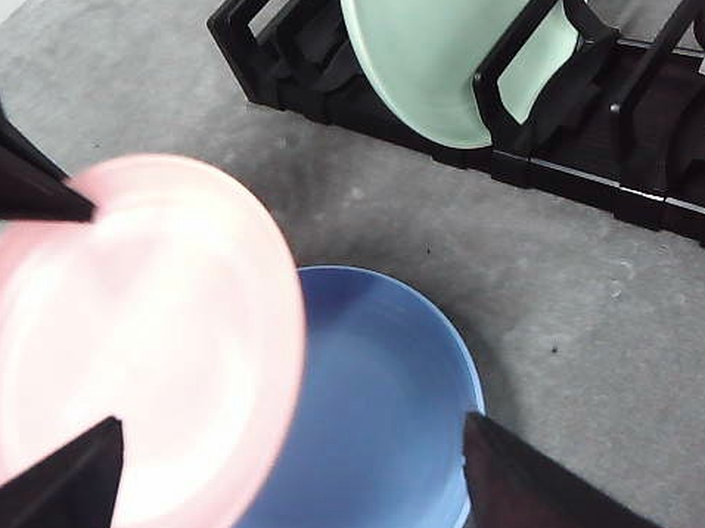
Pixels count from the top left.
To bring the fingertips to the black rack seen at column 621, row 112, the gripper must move 0.157 metres right, 0.030 metres up and 0.220 metres forward.
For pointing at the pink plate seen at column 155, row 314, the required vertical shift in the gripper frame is down.
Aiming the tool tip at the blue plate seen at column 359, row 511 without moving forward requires 0.033 metres right and 0.153 metres down.
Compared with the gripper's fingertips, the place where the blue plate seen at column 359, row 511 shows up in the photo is lower.
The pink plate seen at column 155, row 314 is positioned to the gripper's left.
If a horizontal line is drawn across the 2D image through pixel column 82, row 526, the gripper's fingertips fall above it.
